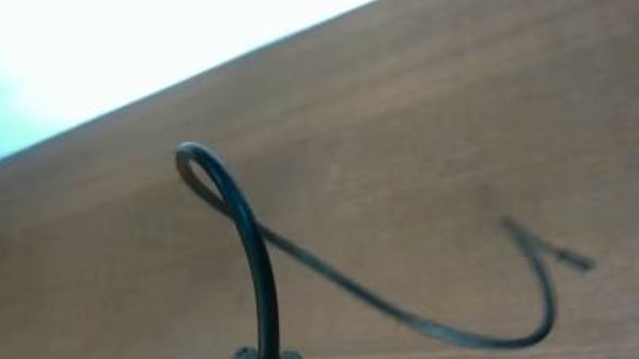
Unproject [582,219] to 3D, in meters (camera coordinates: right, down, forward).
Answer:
(0.205, 0.031, 0.424)

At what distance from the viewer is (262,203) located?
0.568 meters

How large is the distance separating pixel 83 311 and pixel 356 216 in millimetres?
379

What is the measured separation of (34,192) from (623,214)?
30.29 inches

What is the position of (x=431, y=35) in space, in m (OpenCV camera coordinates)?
(0.114, -0.149, 0.550)

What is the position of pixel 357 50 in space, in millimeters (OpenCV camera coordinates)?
(41, -144, 585)

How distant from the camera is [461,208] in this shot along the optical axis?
469 millimetres

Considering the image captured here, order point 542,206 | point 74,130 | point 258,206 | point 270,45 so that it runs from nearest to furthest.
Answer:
1. point 542,206
2. point 258,206
3. point 270,45
4. point 74,130

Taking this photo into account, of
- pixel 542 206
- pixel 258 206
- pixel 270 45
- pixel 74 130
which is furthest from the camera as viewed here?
pixel 74 130

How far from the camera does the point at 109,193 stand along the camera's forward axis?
0.691m

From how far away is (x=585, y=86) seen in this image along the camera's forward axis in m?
0.461

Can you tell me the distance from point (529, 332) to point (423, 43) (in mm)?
299

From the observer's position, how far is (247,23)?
0.627 metres

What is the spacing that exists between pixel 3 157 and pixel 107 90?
294 millimetres

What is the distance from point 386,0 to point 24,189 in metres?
0.619

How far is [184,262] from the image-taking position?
0.586 m

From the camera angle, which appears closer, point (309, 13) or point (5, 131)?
point (309, 13)

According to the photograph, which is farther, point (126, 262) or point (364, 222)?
point (126, 262)

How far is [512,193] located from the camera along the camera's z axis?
45.4 centimetres

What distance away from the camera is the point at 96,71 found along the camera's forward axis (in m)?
0.680

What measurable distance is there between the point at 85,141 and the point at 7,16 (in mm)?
225

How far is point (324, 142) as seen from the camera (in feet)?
1.839

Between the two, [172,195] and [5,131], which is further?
[5,131]
